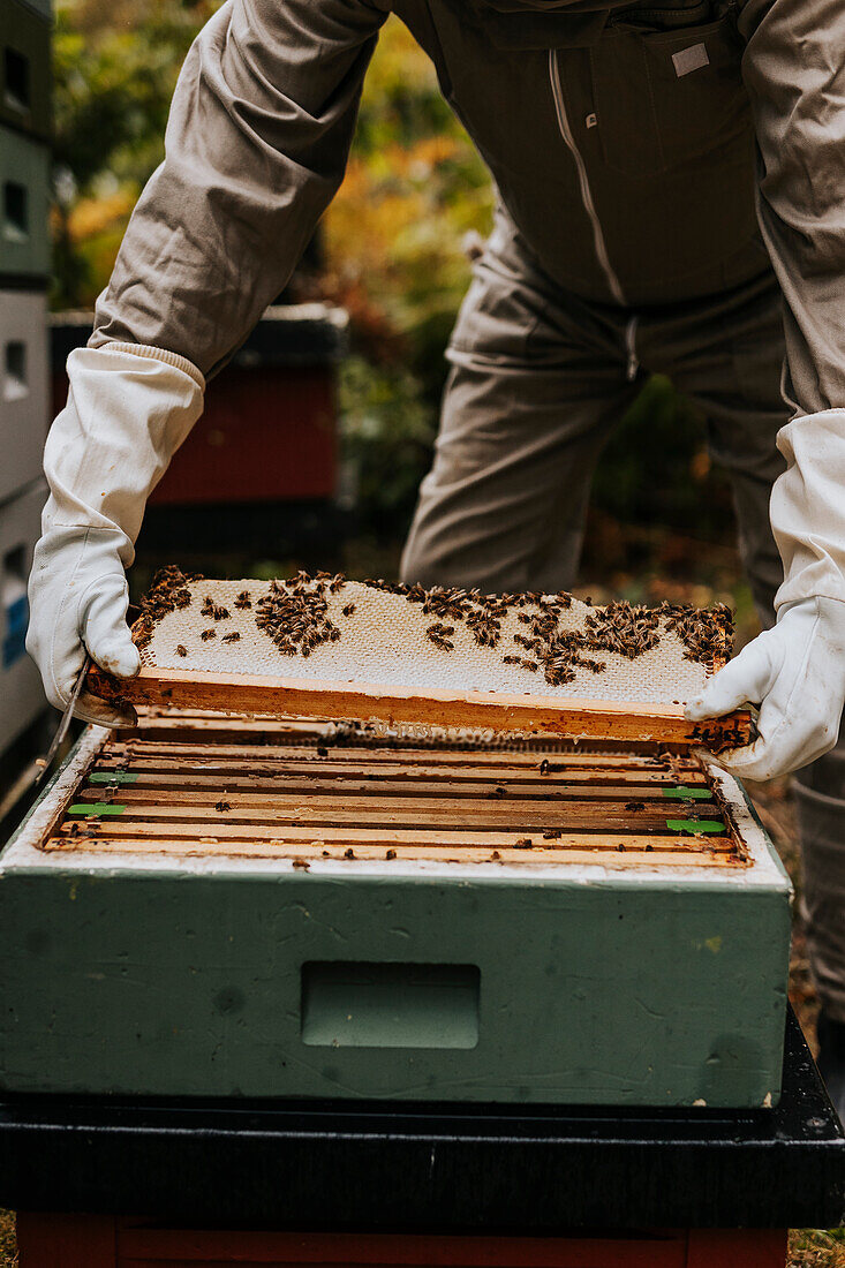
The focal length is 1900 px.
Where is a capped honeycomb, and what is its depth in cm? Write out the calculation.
Location: (432, 639)
Edges: (138, 624), (727, 655)
Size in the image = √((727 - 138)² + (655 - 624)²) = 590 px
Physical size ≈ 43.3 cm
Distance from the camera = focal length · physical size / size in the image = 1900 · 43.3 / 590 = 139.4 cm
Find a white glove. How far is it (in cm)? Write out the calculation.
Location: (103, 507)
Edges: (61, 706), (134, 344)
Size in the image = √((134 - 61)² + (706 - 344)²) = 369 px
Physical size ≈ 27.2 cm
Distance from the camera = focal length · physical size / size in the image = 1900 · 27.2 / 369 = 140.1 cm
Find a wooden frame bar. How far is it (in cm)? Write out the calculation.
Location: (421, 708)
Edges: (91, 682), (752, 733)
Size in the image = √((752 - 91)² + (733 - 682)²) = 663 px
Physical size ≈ 46.0 cm
Distance from the camera = focal length · physical size / size in the image = 1900 · 46.0 / 663 = 131.8 cm
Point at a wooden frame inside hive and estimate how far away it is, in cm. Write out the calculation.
Location: (389, 798)
Edges: (59, 787), (739, 813)
Size in the image = √((739 - 59)² + (813 - 787)²) = 680 px
Physical size ≈ 49.1 cm
Distance from the camera = focal length · physical size / size in the image = 1900 · 49.1 / 680 = 137.2 cm
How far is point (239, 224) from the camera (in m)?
1.476
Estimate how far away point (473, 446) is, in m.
1.963
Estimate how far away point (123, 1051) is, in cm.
124.3
